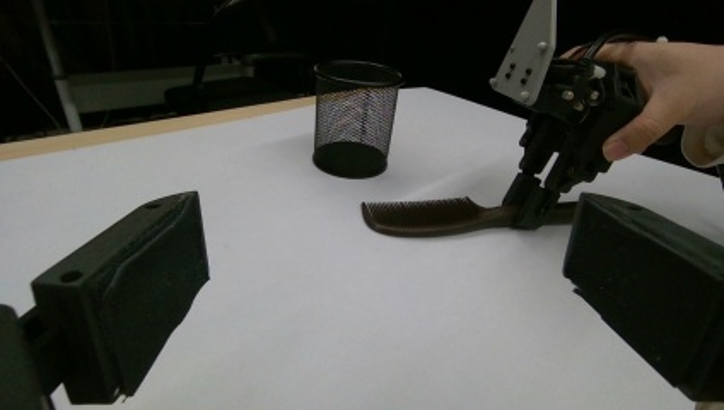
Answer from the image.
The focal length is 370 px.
(1) The surface at x=429, y=205 and the surface at x=180, y=130: which one is nearer to the camera?
Solution: Checking the surface at x=429, y=205 against the surface at x=180, y=130, the one with less depth is the surface at x=429, y=205.
(2) The surface at x=690, y=224 and the comb at x=427, y=216: which one is nearer to the camera?
Solution: Checking the surface at x=690, y=224 against the comb at x=427, y=216, the one with less depth is the comb at x=427, y=216.
(3) The surface at x=168, y=178 and the surface at x=308, y=359: which one is nearer to the camera?
Solution: Checking the surface at x=168, y=178 against the surface at x=308, y=359, the one with less depth is the surface at x=308, y=359.
(4) Does the gap between the lens and the surface at x=426, y=246 exceed 20 inches? Return a boolean.
Solution: false
(5) How far apart are the comb at x=427, y=216 and the surface at x=690, y=224 in real space, point to point?
Solution: The estimated distance from the surface at x=690, y=224 to the comb at x=427, y=216 is 11.3 inches.
